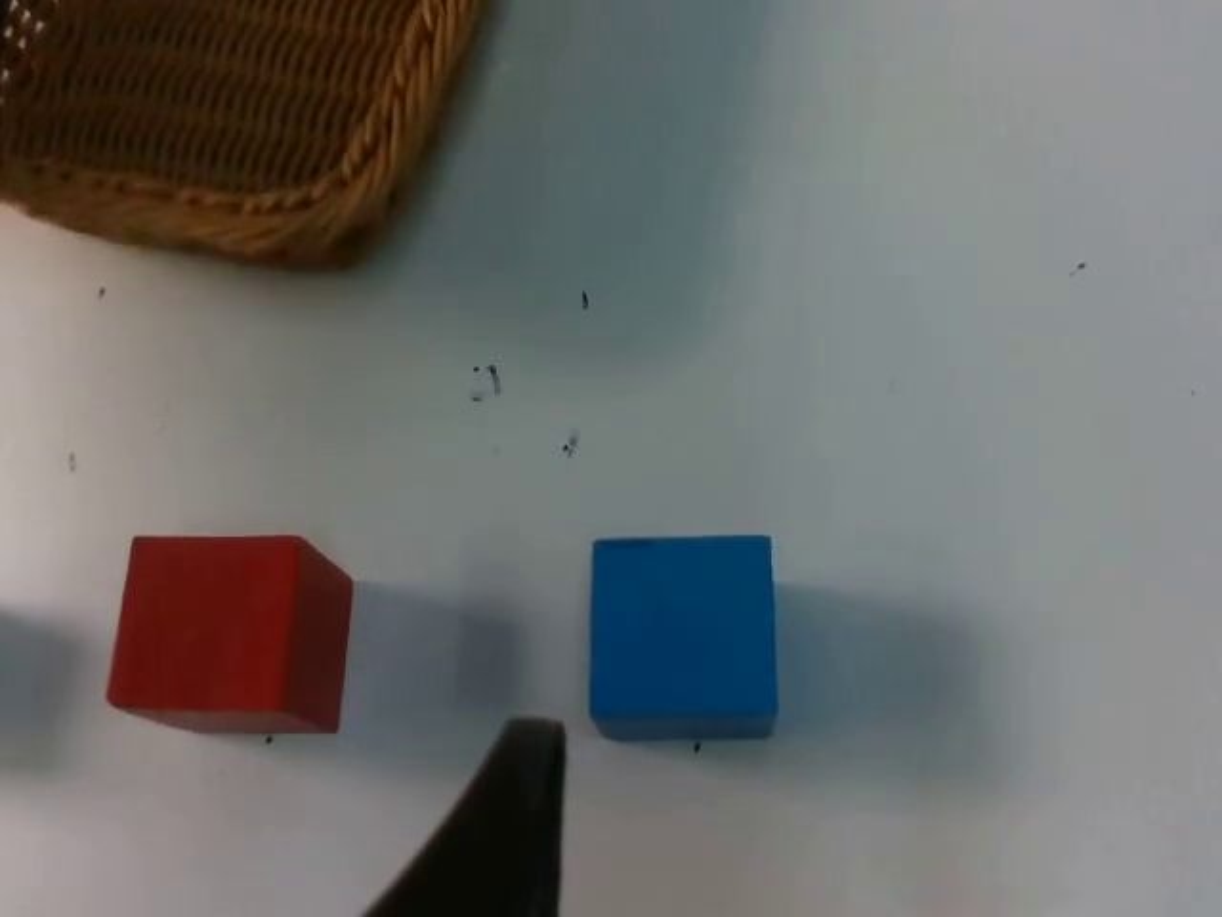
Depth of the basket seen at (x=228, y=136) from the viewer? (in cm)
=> 43.7 cm
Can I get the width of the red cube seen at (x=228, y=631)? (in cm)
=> 6.8 cm
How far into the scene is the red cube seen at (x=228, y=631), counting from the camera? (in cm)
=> 32.7 cm
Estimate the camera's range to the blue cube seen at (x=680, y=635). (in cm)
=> 31.6 cm
